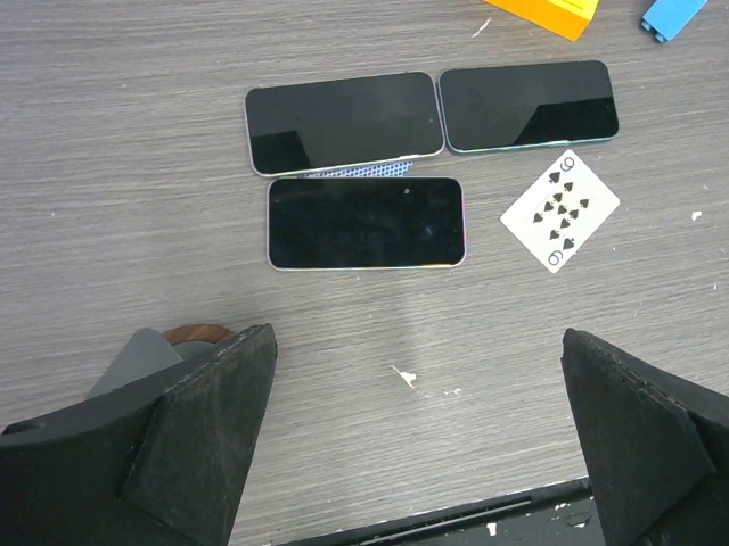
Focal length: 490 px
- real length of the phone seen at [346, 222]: 14.6 centimeters
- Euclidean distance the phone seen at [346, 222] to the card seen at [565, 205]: 17.7 centimeters
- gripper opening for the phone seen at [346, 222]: 6.8 centimeters
